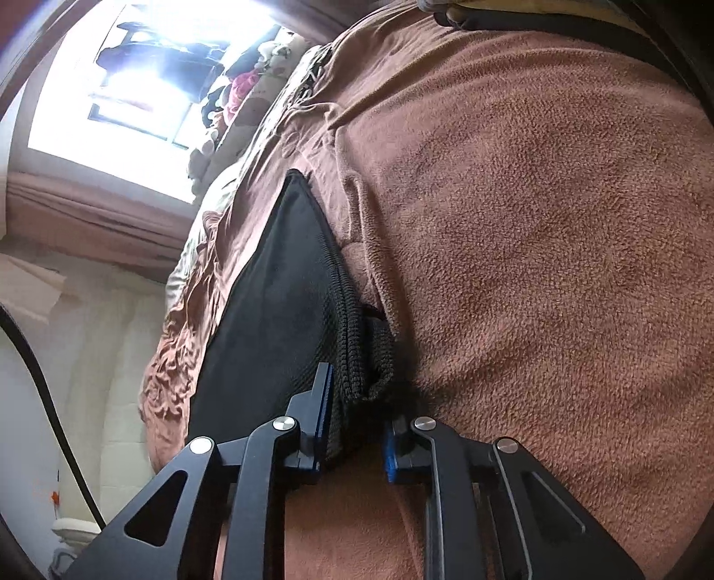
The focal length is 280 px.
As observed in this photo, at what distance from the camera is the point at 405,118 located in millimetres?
162

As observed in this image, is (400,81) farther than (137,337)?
No

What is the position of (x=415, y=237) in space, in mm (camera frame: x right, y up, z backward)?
(30, 31, -134)

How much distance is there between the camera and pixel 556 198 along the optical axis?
0.264 feet

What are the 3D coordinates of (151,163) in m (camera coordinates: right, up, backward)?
(-1.288, 0.873, -1.286)

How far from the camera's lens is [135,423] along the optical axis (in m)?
0.890

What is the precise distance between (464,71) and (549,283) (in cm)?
14.6

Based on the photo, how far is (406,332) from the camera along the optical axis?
119mm

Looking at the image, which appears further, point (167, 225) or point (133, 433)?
point (167, 225)

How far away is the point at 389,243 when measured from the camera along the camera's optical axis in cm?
14.4

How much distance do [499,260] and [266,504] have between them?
0.109 m

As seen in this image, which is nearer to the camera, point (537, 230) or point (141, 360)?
point (537, 230)

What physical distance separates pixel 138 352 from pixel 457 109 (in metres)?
1.647

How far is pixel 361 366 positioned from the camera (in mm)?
105

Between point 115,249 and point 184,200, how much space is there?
54.1 cm

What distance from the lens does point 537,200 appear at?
87mm

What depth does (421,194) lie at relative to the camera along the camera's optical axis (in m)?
0.138
